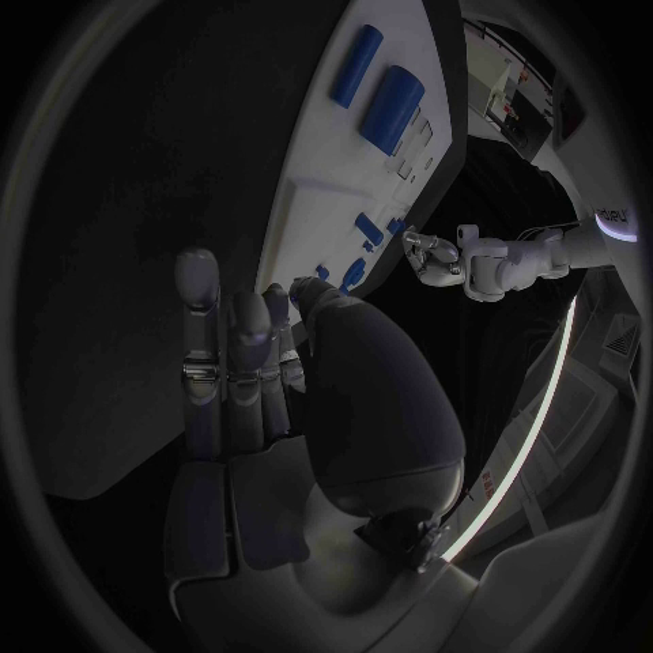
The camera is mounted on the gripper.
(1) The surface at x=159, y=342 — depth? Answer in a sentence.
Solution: The camera is 12.6 cm from the surface at x=159, y=342.
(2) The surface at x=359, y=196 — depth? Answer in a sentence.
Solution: The camera is 18.3 cm from the surface at x=359, y=196.
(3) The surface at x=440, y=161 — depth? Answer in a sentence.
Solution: The camera is 27.4 cm from the surface at x=440, y=161.
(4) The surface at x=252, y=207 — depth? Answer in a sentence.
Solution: The camera is 12.0 cm from the surface at x=252, y=207.
